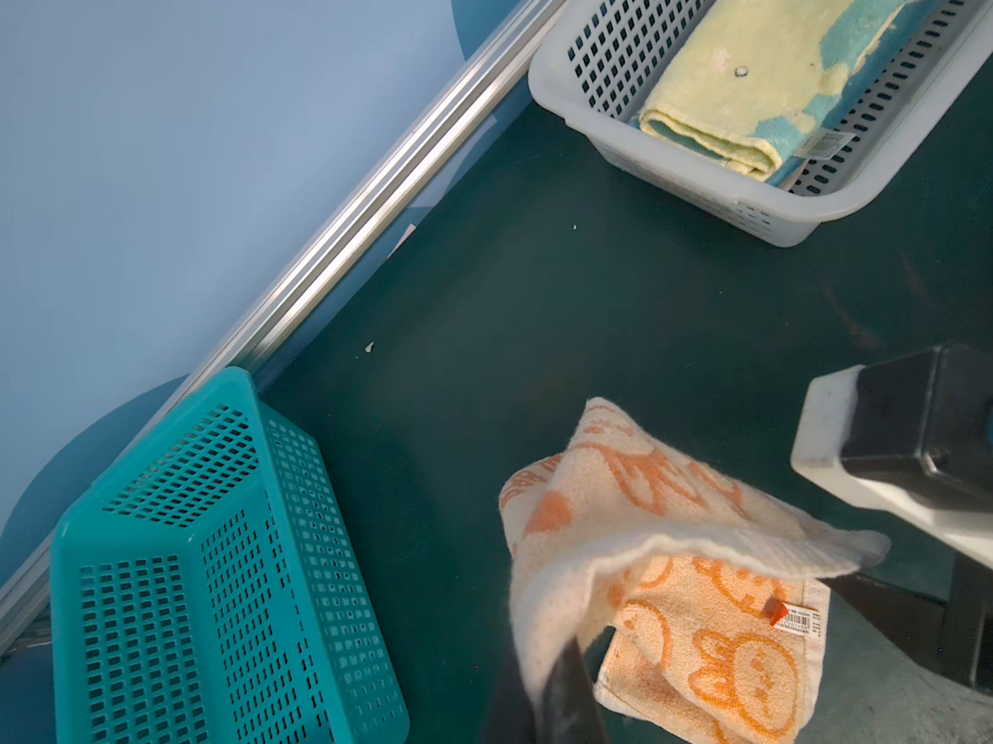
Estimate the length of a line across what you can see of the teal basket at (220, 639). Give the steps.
True size ≈ 27.7 cm
Opposite edges: (52, 556), (354, 556)
Size in pixels = 354 - 52 = 302 px
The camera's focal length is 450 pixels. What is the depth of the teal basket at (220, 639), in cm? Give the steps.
Distance from the camera = focal length · true size / size in pixels = 450 · 27.7 / 302 = 41.3 cm
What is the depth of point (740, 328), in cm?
34.5
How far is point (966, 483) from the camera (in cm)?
10.6
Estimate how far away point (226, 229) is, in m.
0.383
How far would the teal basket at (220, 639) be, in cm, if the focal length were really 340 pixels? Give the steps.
Distance from the camera = focal length · true size / size in pixels = 340 · 27.7 / 302 = 31.2 cm
